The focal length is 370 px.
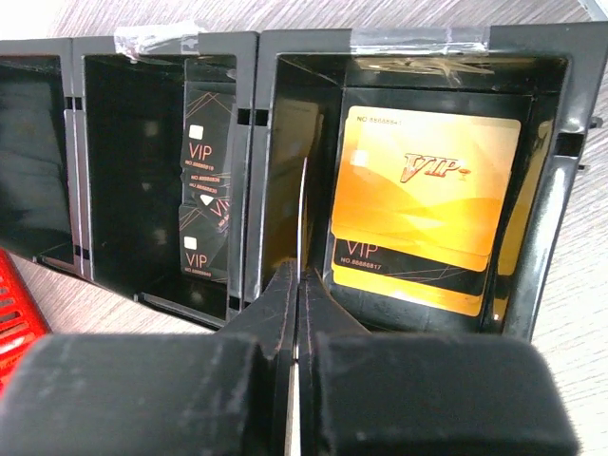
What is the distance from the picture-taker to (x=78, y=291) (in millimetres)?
375

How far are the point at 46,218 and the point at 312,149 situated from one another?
253mm

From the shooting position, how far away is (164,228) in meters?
0.268

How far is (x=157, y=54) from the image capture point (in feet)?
0.567

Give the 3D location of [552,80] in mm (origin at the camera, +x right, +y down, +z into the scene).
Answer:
(90, -54, 134)

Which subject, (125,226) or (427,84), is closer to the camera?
(427,84)

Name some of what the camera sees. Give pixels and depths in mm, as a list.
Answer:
- thin credit card (302,218): 201 mm

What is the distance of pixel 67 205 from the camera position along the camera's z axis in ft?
1.052

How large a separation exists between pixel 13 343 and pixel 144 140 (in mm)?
290

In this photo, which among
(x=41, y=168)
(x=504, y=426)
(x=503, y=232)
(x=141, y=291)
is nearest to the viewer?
(x=504, y=426)

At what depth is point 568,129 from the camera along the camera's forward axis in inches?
4.40

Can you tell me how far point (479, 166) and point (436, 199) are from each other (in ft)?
0.082

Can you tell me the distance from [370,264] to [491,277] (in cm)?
6.4

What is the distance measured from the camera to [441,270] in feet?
0.652

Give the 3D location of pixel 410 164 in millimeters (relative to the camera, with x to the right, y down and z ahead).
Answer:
(55, -32, 192)

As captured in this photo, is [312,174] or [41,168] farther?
[41,168]

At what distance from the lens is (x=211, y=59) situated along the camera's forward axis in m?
0.171

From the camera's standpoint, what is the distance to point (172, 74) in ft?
0.773
